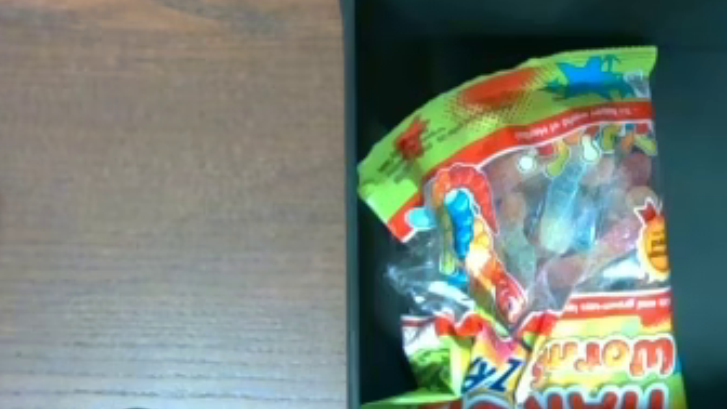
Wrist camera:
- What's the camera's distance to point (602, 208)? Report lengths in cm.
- around 25.3 cm
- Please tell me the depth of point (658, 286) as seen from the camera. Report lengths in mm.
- around 255 mm
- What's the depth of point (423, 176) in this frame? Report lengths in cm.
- around 24.7 cm
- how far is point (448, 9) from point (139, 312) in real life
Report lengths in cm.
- around 16.2 cm
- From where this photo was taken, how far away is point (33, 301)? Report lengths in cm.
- around 28.6 cm
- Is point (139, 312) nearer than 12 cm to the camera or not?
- no
